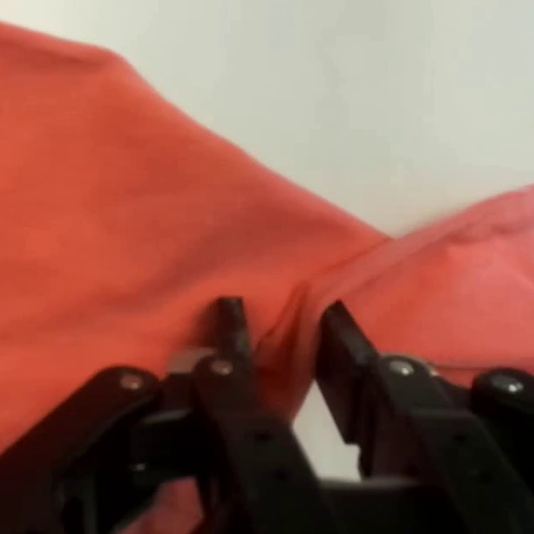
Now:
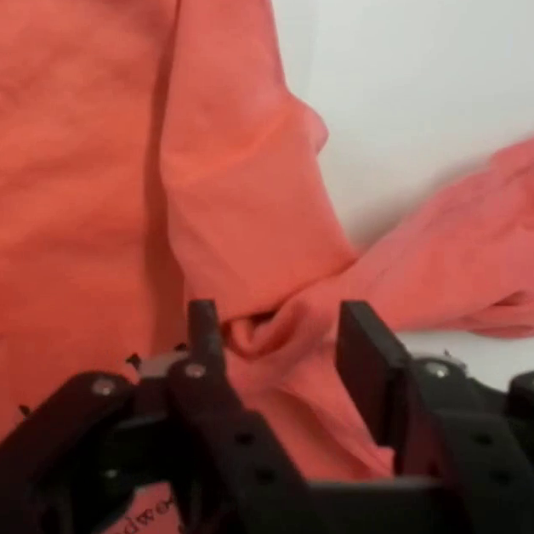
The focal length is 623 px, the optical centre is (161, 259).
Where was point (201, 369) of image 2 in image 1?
on the gripper
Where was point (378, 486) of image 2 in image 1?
on the gripper
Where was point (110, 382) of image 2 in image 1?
on the gripper
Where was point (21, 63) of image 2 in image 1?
out of view
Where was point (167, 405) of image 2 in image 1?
on the gripper
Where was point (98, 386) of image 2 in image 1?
on the gripper
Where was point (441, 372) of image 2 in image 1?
on the gripper
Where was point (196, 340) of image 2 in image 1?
on the gripper
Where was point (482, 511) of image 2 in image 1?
on the gripper
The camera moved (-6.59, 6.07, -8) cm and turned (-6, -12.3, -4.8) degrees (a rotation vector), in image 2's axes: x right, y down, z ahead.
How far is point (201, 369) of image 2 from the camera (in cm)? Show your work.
In image 1: it moves with the camera, so can't triangulate
Depth by eye ≈ 12.6 cm
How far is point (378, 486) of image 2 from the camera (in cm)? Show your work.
In image 1: it moves with the camera, so can't triangulate
Depth by eye ≈ 9.6 cm
